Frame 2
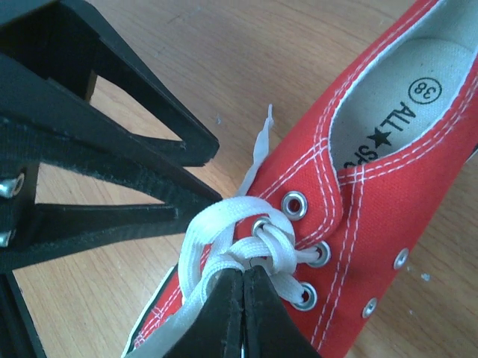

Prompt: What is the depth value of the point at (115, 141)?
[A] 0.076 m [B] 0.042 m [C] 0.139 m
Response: A

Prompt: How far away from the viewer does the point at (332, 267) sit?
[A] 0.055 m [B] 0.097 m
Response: B

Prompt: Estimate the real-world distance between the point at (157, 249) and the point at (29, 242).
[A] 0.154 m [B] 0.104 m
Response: B

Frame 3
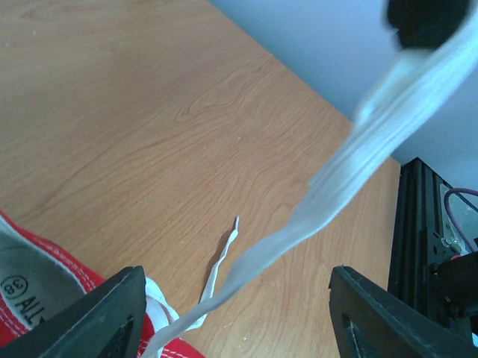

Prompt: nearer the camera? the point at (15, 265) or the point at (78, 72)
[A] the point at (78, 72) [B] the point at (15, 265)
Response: B

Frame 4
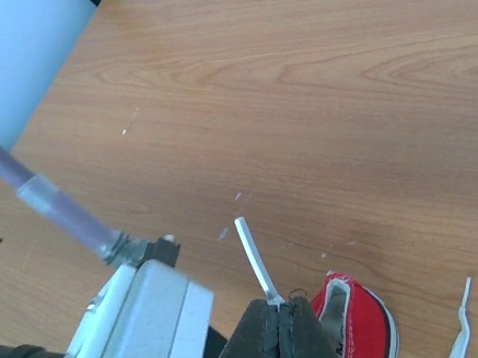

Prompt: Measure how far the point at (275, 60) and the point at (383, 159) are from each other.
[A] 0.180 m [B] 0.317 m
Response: A

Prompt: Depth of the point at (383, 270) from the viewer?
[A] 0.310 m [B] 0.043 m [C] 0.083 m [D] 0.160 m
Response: A

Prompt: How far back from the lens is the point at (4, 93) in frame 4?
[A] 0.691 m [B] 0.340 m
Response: A

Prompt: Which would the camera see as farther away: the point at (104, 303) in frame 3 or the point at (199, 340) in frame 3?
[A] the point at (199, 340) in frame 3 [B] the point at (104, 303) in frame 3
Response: A

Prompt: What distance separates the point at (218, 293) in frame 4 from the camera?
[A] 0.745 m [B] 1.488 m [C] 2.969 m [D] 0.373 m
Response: D

